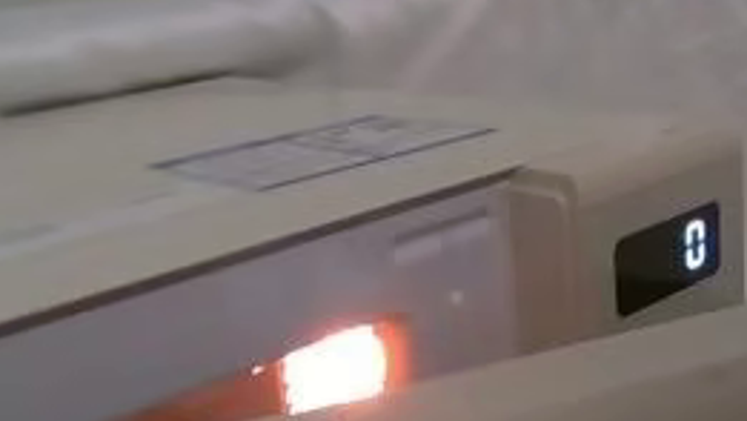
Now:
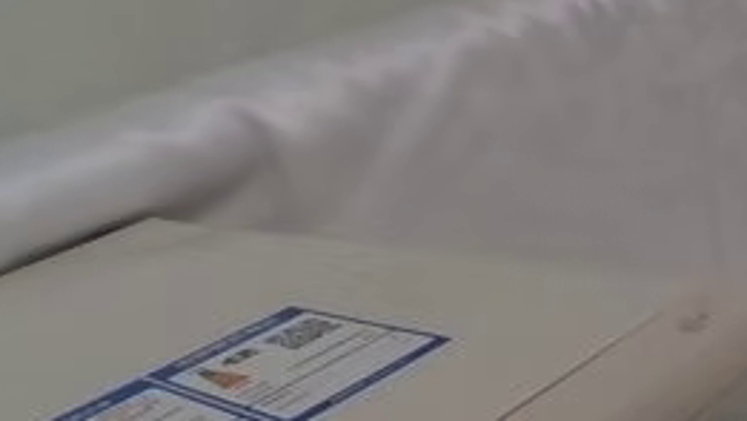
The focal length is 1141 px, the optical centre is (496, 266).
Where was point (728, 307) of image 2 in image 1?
[694, 127]
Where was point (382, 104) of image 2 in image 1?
[422, 21]
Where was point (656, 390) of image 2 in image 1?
[642, 158]
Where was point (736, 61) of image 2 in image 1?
[714, 46]
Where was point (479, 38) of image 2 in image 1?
out of view
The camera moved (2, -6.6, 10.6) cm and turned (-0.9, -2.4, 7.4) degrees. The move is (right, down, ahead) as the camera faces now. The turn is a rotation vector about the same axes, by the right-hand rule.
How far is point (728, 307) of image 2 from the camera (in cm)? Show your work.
Same point in image 1: (694, 127)
Lens distortion: small
Without the rotation = (694, 127) rotated by (0.9, 2.4, -7.4) degrees = (723, 80)
Disparity in y = 80 - 307 = -227 px
Pixels from centre = 80 - 266 = -186 px
Depth = (focal length * move down - pixels from centre * move ahead) / disparity = (1141 * (-6.6) - (-186) * 10.6) / (-227) = (-7530.6 - (-1971.6)) / (-227) = -5559 / (-227) = 24.5 cm
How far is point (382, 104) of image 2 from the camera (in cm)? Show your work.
Same point in image 1: (422, 21)
Lens distortion: small
Without the rotation = (422, 21) rotated by (0.9, 2.4, -7.4) degrees = (437, 11)
Disparity in y = 11 - 104 = -93 px
Pixels from centre = 11 - 266 = -255 px
Depth = (focal length * move down - pixels from centre * move ahead) / disparity = (1141 * (-6.6) - (-255) * 10.6) / (-93) = (-7530.6 - (-2703)) / (-93) = -4827.6 / (-93) = 51.9 cm
